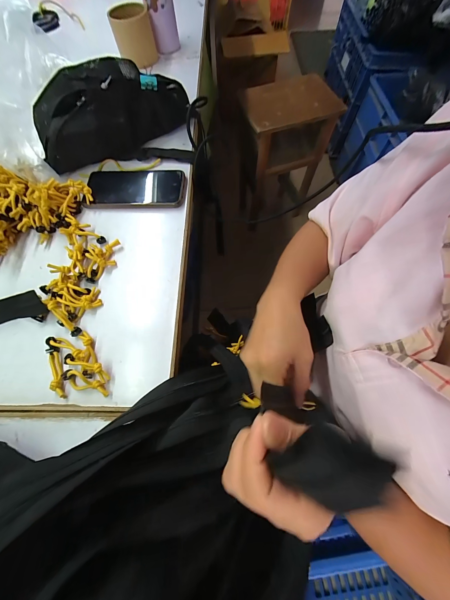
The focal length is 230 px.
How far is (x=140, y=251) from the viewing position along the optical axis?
13.91 inches

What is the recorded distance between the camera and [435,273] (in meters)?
0.189

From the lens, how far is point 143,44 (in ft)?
1.728

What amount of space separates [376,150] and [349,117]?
396mm

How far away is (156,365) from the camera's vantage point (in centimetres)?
27.9

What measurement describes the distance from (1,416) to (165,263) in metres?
0.265

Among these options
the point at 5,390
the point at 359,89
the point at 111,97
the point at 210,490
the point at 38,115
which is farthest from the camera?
the point at 359,89

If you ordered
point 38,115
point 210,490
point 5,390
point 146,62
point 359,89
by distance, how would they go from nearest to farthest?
point 210,490 < point 5,390 < point 38,115 < point 146,62 < point 359,89

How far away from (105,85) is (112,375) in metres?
0.415

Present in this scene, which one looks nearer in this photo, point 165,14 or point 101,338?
point 101,338

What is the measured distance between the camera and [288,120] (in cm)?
80.9

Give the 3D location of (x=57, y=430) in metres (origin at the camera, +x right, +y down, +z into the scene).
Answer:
(-0.187, 0.146, 0.259)

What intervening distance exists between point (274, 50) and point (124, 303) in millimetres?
1635

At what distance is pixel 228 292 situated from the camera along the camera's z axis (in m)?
1.297

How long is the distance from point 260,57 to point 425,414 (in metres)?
1.754

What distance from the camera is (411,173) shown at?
0.203 metres

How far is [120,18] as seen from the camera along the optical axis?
47.0cm

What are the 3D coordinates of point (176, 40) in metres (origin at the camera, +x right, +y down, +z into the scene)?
(-0.115, -0.610, 0.545)

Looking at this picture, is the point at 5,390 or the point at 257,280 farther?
the point at 257,280

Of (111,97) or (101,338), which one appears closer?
(101,338)

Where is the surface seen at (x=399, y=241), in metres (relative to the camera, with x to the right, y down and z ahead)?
(0.154, -0.052, 0.204)

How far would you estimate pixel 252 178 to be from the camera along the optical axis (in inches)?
55.23

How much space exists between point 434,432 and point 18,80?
855 mm
